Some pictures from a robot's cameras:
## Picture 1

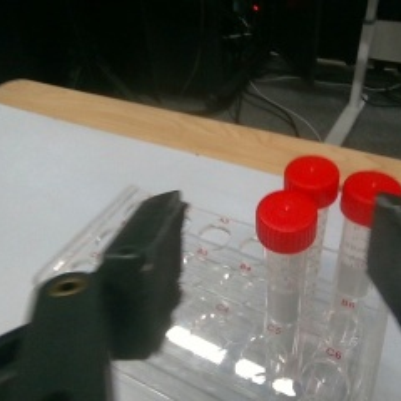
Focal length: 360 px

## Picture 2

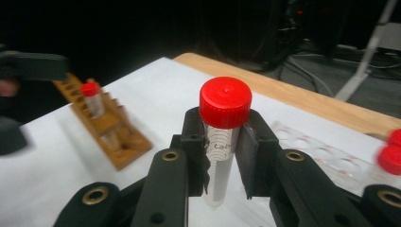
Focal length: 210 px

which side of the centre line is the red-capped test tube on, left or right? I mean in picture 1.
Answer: right
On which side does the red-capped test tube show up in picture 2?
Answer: left
